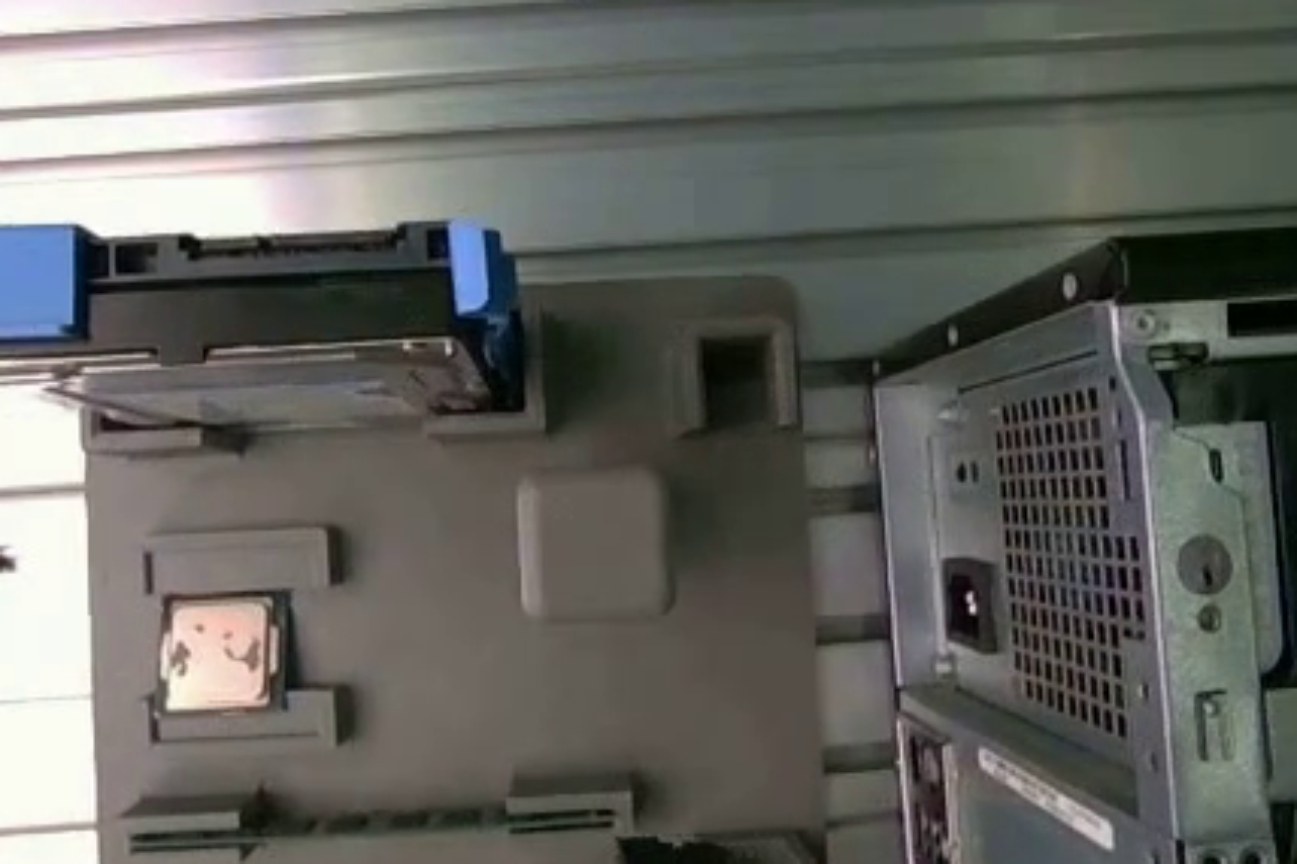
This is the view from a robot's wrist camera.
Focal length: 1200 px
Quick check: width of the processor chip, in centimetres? Approx. 3.4cm.
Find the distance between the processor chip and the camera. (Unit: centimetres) Approx. 35.0cm.
